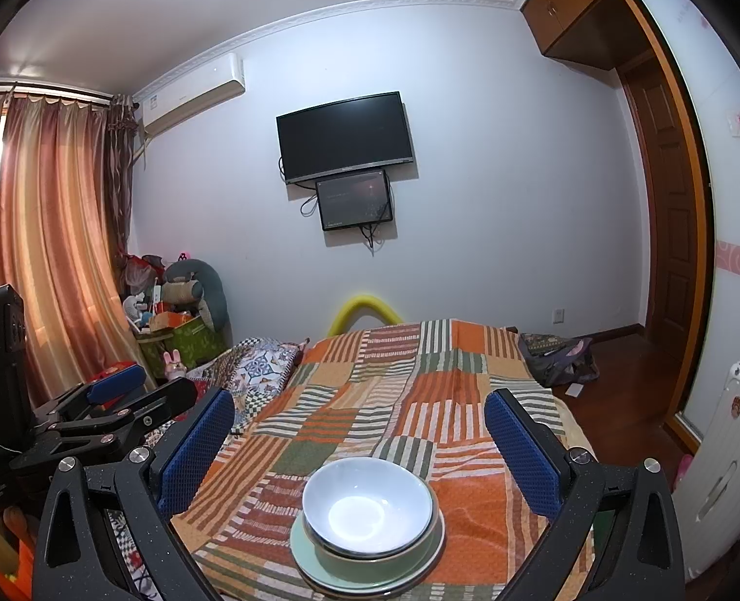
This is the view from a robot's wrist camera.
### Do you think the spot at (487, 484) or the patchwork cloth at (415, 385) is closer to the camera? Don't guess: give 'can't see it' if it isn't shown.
spot at (487, 484)

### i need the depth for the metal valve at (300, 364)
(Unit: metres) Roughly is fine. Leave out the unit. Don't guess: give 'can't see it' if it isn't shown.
can't see it

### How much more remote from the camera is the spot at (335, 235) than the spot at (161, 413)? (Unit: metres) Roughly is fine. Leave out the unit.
1.55

